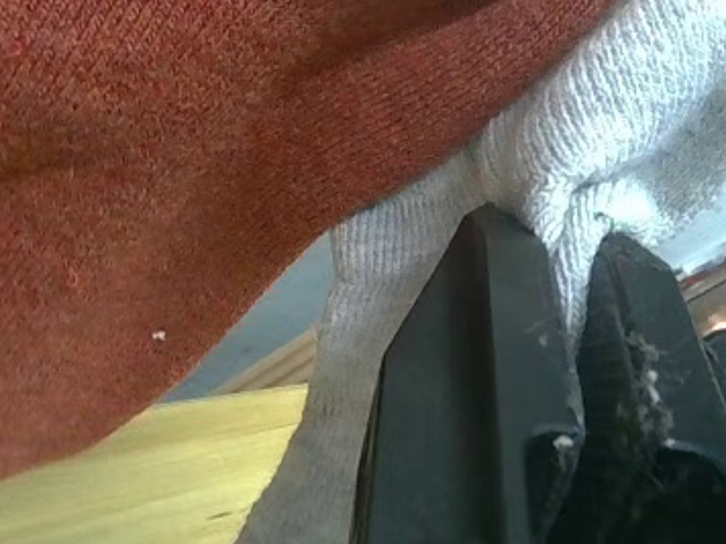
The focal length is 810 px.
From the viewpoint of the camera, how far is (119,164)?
10.3cm

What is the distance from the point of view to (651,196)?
0.301 ft

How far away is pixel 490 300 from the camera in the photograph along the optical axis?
0.070 m

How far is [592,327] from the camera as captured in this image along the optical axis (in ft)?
0.241

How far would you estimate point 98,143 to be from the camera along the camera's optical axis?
0.320 feet

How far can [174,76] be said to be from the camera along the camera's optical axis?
92 millimetres

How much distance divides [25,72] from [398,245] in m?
0.046

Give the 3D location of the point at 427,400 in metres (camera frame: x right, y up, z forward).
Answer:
(0.005, -0.010, 0.066)

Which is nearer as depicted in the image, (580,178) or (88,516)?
(580,178)

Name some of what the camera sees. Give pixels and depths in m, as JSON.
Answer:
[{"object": "red sock", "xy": [123, 9], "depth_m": 0.083}, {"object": "grey sock", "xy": [651, 121], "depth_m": 0.083}]

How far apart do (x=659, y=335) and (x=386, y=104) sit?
48 millimetres

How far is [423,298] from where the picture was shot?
0.076 meters

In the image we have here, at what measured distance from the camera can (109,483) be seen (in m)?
0.350

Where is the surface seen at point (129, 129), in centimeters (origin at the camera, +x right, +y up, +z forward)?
(-2.7, 1.7, 9.7)

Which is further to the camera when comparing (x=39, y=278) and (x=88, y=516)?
(x=88, y=516)

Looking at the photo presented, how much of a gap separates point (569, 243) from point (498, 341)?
0.020 m

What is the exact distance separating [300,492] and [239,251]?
0.130 ft

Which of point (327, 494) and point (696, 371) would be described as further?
point (327, 494)
